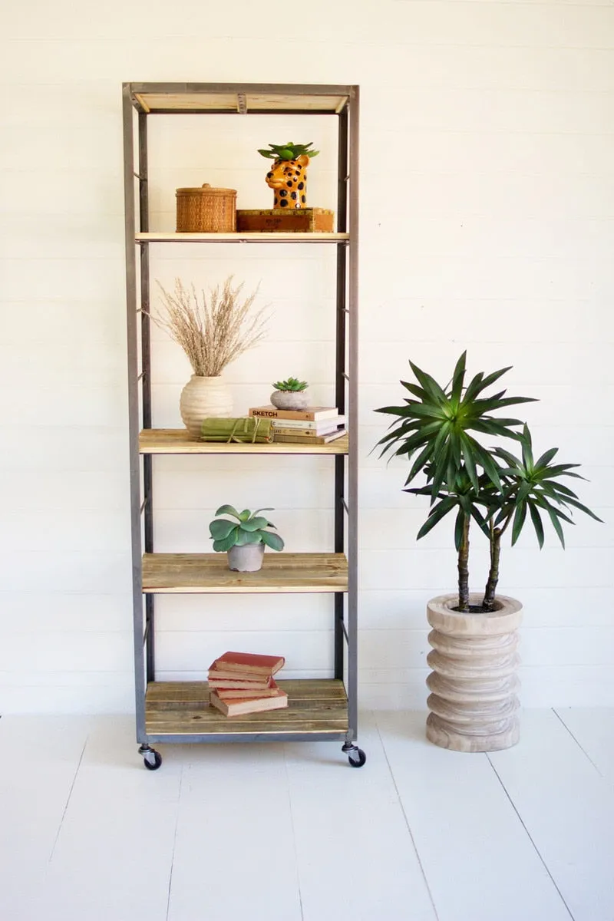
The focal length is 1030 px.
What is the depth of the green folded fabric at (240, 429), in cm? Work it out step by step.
Edges: (200, 428), (273, 431)
Physical span: about 23.2 cm
Apparent span = sqrt((273 - 200)^2 + (431 - 428)^2) = 73 px
Depth = focal length * physical span / apparent span = 1030 * 23.2 / 73 = 327.3 cm
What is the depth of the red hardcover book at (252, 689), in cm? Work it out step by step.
Edges: (213, 692), (279, 687)
Physical span: about 22.4 cm
Apparent span = sqrt((279 - 213)^2 + (692 - 687)^2) = 66 px
Depth = focal length * physical span / apparent span = 1030 * 22.4 / 66 = 349.6 cm
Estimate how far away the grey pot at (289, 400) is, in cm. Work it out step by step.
Edges: (270, 400), (308, 401)
Physical span: about 12.5 cm
Apparent span = sqrt((308 - 270)^2 + (401 - 400)^2) = 38 px
Depth = focal length * physical span / apparent span = 1030 * 12.5 / 38 = 338.8 cm
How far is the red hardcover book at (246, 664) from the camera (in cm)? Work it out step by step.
Edges: (212, 662), (281, 669)
Physical span: about 23.6 cm
Apparent span = sqrt((281 - 212)^2 + (669 - 662)^2) = 69 px
Depth = focal length * physical span / apparent span = 1030 * 23.6 / 69 = 352.3 cm
